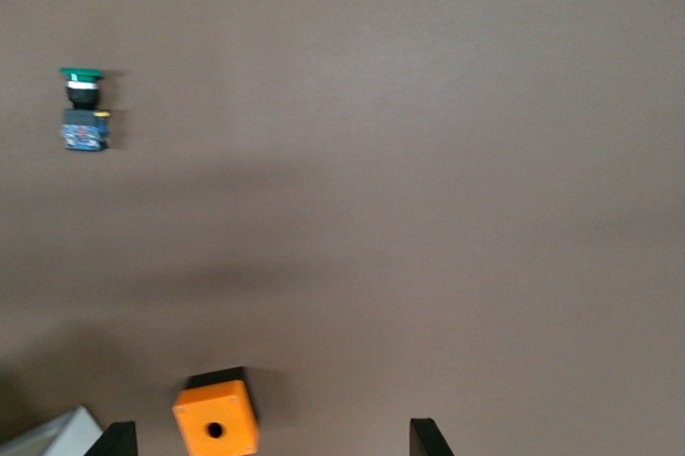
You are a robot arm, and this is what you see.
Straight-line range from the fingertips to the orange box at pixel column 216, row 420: 0.37 m.
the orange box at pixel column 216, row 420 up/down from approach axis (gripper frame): 0.16 m down.
